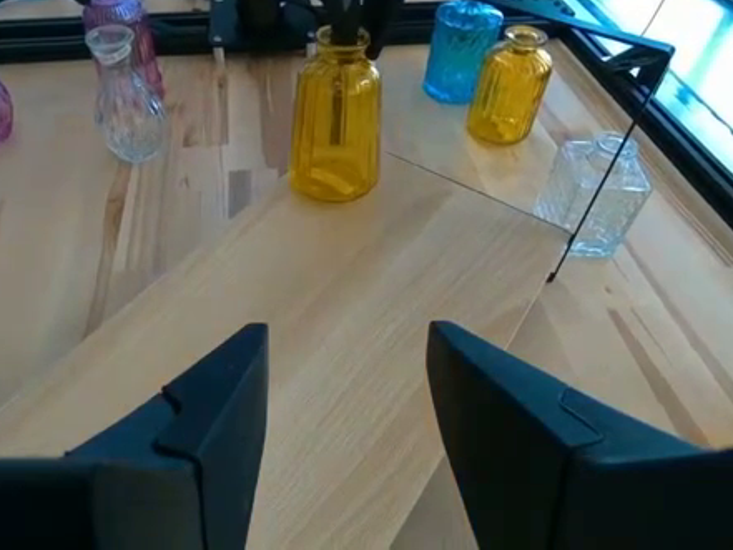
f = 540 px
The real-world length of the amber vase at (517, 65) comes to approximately 10cm.
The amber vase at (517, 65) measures 6cm across.
